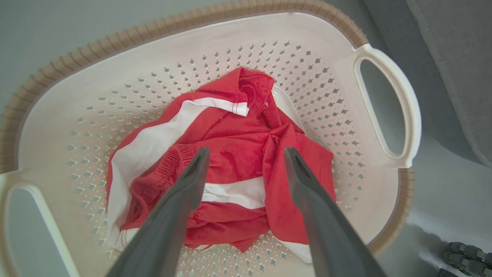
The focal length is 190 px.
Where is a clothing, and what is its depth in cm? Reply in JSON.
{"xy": [224, 117], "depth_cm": 23.1}
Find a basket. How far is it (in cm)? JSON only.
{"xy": [103, 90], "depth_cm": 17.8}
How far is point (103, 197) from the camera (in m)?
0.197
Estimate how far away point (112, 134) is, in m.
0.214
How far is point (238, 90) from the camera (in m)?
0.224
